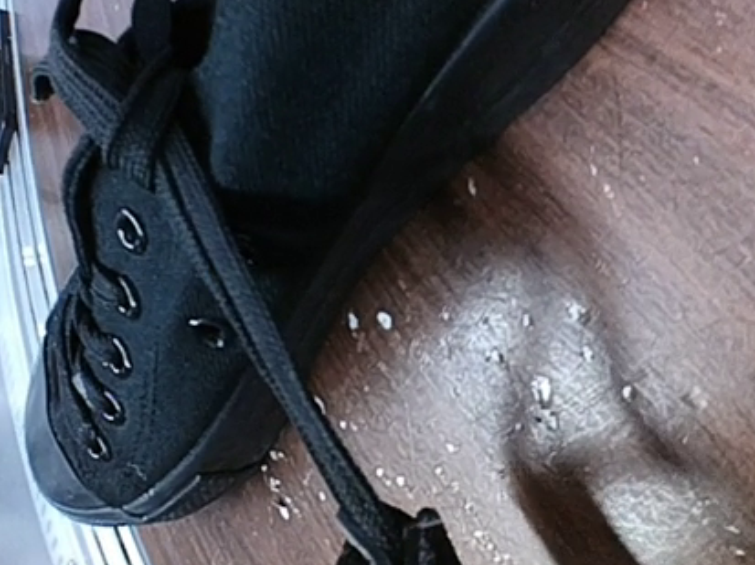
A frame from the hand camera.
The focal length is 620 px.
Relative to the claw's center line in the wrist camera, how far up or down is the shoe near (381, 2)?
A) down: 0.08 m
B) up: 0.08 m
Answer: B
